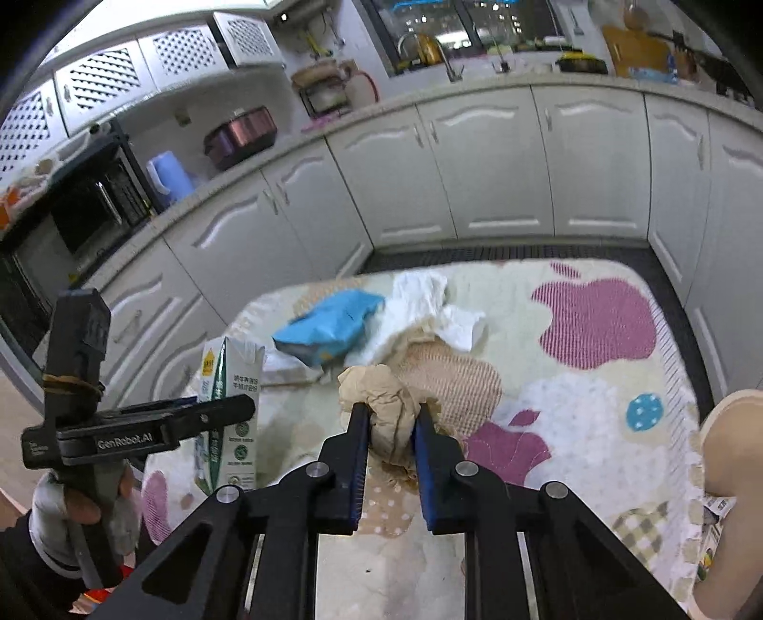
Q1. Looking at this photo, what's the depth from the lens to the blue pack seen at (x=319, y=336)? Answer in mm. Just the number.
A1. 235

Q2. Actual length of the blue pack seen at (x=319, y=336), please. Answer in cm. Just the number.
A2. 9.9

